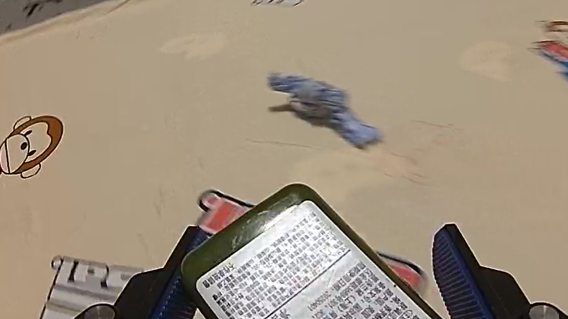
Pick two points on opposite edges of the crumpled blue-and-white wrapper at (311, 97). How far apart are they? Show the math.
Physical span: about 9.7 cm
Endpoints: (268, 75), (381, 135)
Span in the image = sqrt((381 - 268)^2 + (135 - 75)^2) = 128 px
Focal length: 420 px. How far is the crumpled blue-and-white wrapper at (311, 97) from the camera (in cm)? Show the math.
Distance = focal length * physical span / span in the image = 420 * 9.7 / 128 = 31.8 cm
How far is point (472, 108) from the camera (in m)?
0.33
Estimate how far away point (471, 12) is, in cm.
46.8
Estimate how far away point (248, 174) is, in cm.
28.4
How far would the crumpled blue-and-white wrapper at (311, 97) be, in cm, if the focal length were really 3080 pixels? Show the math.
Distance = focal length * physical span / span in the image = 3080 * 9.7 / 128 = 233.4 cm
